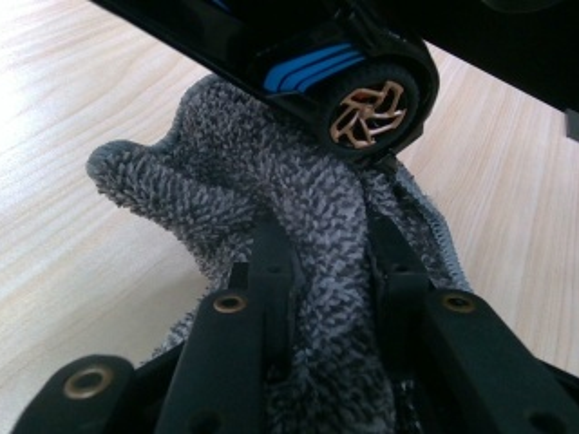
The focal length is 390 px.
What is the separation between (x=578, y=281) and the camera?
0.225m

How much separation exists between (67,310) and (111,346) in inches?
0.89

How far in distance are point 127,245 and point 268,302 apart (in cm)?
11.5

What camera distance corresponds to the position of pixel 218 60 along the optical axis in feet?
0.216

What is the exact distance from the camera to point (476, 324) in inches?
2.56

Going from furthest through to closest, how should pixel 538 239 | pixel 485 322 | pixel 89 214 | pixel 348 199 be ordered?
1. pixel 538 239
2. pixel 89 214
3. pixel 348 199
4. pixel 485 322

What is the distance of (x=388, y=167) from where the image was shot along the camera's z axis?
0.331 ft

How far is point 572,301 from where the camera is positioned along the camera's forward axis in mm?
214

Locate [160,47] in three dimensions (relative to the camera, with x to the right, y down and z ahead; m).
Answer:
(-0.086, -0.112, 0.259)

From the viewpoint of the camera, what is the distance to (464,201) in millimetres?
241

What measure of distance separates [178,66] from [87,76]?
55 mm

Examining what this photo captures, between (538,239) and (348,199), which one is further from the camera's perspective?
(538,239)

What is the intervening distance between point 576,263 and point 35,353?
0.912 ft

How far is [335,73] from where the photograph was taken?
0.227ft

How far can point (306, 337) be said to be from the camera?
0.253 ft

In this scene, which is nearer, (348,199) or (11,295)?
(348,199)

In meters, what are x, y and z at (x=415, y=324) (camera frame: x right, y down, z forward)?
(0.023, 0.020, 0.073)

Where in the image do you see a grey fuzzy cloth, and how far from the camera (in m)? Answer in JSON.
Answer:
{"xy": [263, 190], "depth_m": 0.097}
